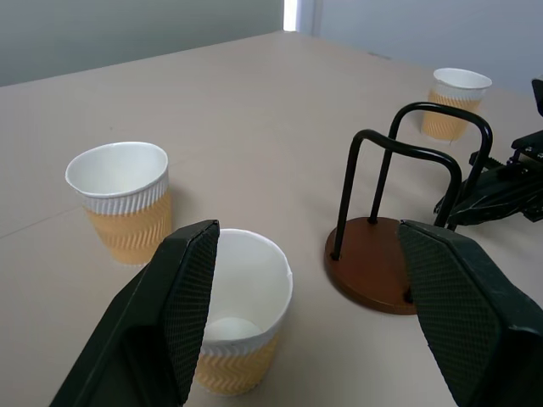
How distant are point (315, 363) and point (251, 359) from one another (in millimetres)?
78

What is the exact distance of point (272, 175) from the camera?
38.9 cm

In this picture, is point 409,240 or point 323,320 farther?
point 323,320

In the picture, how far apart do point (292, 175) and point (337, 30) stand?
0.720m

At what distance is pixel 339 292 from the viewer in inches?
10.45

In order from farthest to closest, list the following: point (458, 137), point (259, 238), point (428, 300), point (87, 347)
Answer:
point (458, 137)
point (259, 238)
point (428, 300)
point (87, 347)

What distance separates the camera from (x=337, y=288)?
0.881 feet

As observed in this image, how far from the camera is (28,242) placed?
298 mm

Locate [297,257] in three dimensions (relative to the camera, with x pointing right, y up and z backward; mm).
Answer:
(23, -46, -294)

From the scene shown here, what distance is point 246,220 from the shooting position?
33.2 cm

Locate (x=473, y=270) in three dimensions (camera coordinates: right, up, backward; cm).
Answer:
(4.1, -1.3, -6.8)

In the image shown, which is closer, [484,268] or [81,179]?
[484,268]

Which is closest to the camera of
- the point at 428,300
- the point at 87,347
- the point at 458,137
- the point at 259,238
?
the point at 87,347

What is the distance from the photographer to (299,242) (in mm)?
307

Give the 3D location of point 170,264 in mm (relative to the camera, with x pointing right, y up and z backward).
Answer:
(-21, -13, -71)

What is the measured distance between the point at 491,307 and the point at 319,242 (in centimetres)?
24.7

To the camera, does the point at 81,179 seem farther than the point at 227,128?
No

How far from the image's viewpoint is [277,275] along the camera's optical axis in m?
0.189

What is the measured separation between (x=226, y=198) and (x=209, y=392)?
0.195m

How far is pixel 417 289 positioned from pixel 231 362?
0.104m

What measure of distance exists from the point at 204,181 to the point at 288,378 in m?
0.232

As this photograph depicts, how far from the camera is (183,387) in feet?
0.232

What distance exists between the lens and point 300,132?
1.530 ft
